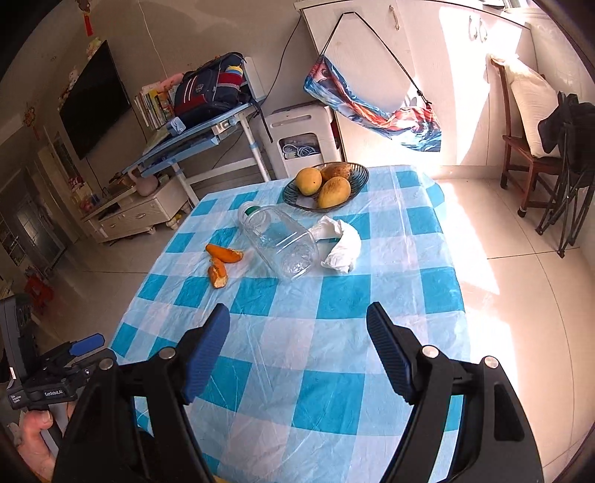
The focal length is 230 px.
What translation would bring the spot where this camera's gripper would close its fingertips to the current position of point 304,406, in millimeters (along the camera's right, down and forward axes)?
(5, 98, 33)

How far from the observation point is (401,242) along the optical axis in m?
0.26

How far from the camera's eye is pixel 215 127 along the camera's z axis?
0.81 m

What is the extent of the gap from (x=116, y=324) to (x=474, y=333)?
1674 mm

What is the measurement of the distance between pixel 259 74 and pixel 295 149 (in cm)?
51.8

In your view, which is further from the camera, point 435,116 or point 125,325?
point 435,116

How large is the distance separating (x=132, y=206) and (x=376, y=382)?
1.84 metres

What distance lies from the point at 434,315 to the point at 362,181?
0.24 meters

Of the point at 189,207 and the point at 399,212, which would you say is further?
the point at 189,207

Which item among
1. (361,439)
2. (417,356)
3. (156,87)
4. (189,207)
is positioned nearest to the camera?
(417,356)

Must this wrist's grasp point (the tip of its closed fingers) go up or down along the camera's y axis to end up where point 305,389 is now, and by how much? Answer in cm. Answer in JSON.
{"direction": "down", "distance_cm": 8.7}

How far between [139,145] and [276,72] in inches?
49.58

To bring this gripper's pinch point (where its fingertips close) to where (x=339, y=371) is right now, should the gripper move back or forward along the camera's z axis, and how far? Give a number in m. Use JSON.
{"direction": "forward", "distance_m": 0.049}

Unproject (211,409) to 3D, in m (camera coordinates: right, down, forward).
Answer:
(-0.086, 0.161, 0.175)

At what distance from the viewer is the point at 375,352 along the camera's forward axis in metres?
0.18

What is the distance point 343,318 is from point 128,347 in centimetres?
32.1

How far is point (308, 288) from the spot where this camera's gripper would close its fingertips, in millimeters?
130

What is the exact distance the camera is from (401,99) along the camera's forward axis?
76.1 cm

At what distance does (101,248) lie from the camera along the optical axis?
193.5cm

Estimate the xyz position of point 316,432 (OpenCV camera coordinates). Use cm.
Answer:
(1.5, 14.9, 14.1)

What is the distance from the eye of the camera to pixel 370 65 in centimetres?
69.0

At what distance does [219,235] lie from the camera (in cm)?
39.7

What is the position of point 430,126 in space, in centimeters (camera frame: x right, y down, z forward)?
(58.0, -53.6, 77.5)

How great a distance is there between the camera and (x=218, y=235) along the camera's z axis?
0.40m

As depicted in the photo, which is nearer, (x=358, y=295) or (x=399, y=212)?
(x=358, y=295)

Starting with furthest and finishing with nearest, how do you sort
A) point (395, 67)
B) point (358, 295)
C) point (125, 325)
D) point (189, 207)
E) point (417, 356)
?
point (189, 207) > point (395, 67) > point (125, 325) > point (358, 295) > point (417, 356)

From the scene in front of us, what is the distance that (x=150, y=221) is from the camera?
4.704ft
